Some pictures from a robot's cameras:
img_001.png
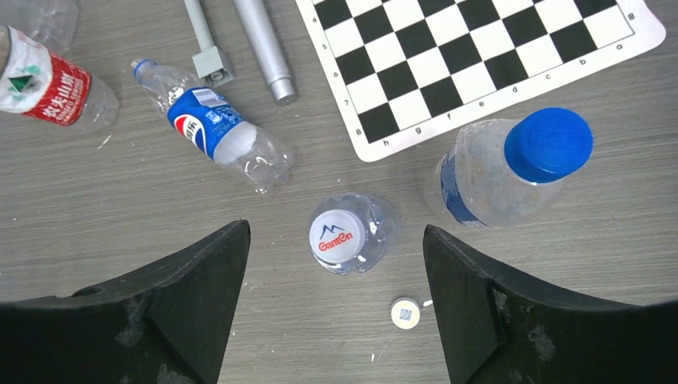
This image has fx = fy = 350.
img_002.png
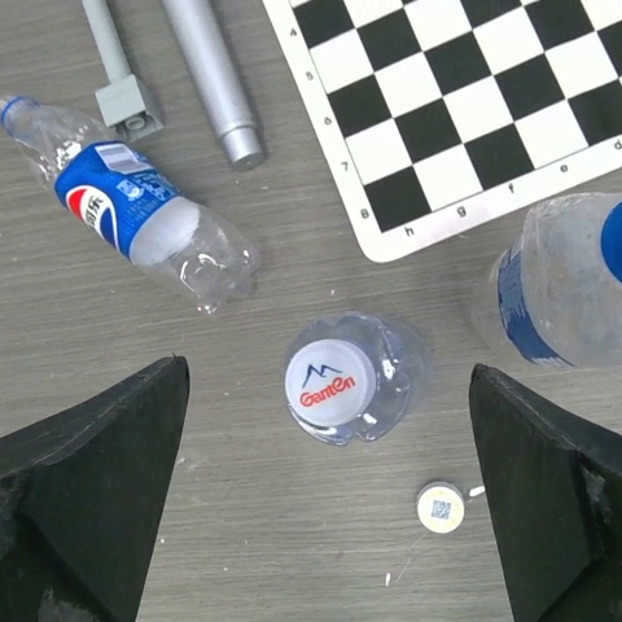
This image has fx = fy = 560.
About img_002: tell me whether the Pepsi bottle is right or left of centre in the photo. left
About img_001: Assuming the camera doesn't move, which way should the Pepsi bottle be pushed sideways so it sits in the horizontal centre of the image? right
